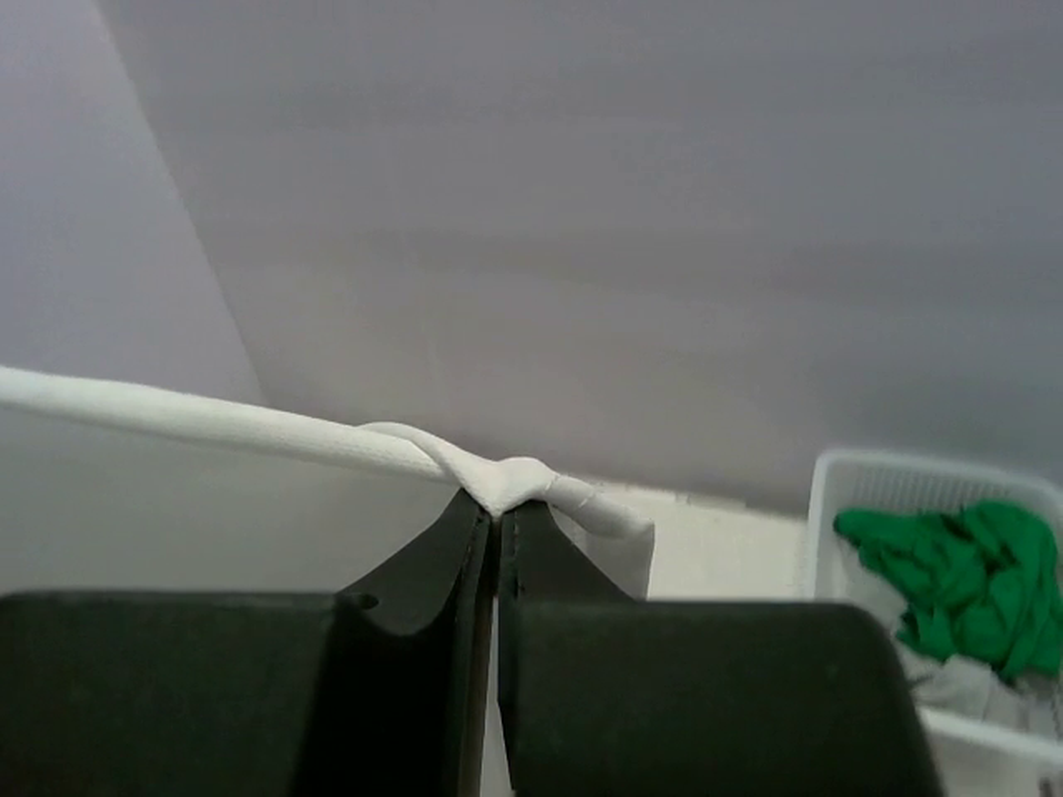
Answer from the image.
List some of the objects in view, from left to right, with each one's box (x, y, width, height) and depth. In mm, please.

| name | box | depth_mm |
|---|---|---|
| white plastic basket | [802, 450, 261, 319] | 812 |
| green cloth | [834, 501, 229, 181] | 673 |
| gray cloth | [839, 540, 189, 191] | 574 |

